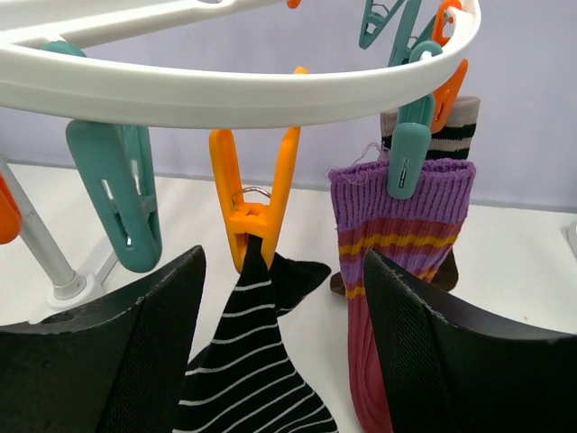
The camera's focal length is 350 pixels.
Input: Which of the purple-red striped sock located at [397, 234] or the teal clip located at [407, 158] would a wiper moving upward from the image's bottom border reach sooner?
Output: the purple-red striped sock
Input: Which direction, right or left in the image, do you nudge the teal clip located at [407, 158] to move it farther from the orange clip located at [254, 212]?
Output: right
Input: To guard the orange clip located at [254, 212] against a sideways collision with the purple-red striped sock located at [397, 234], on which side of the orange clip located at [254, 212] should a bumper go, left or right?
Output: right
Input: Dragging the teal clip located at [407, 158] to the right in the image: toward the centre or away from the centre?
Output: away from the centre
